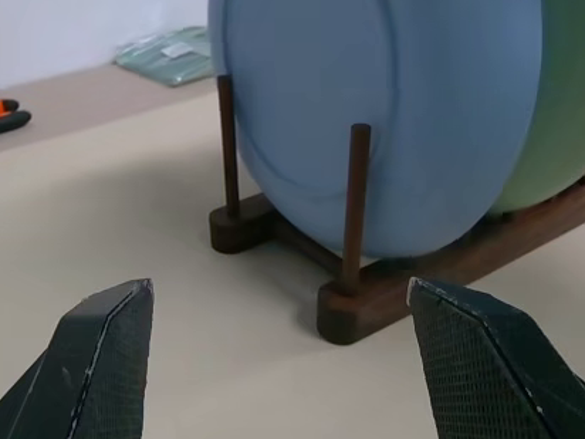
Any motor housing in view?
no
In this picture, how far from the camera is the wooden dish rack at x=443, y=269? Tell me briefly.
The estimated depth of the wooden dish rack at x=443, y=269 from the camera is 26.5 centimetres.
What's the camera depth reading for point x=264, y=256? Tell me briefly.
Seen from the camera, point x=264, y=256 lies at a depth of 30.6 centimetres.
